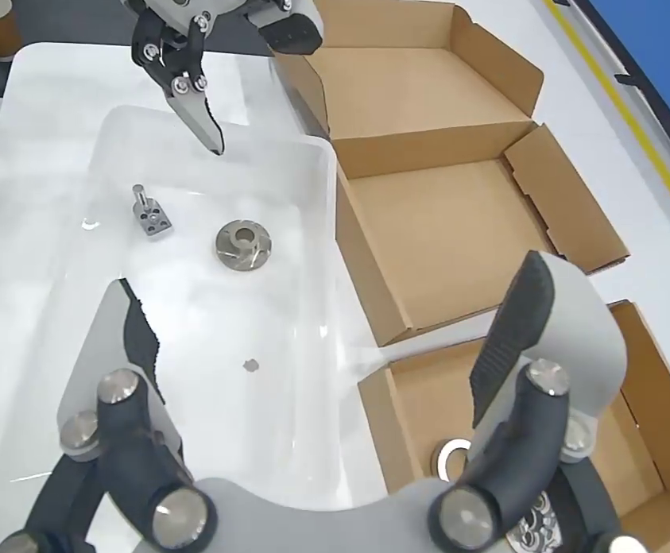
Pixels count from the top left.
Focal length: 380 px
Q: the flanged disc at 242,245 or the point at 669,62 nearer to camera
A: flanged disc at 242,245
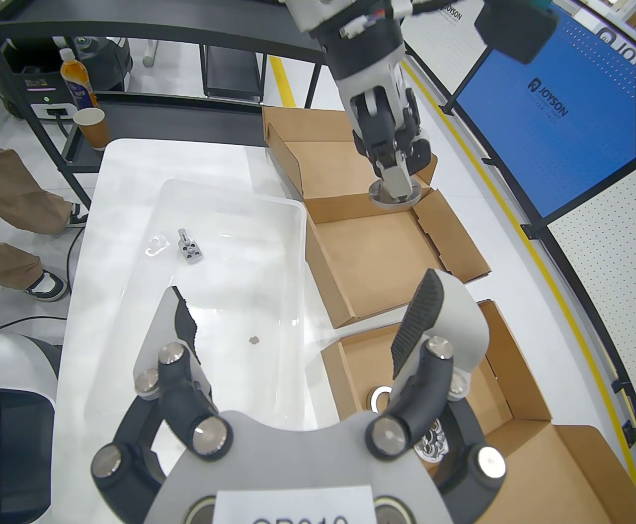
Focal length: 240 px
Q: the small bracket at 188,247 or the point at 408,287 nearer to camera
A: small bracket at 188,247
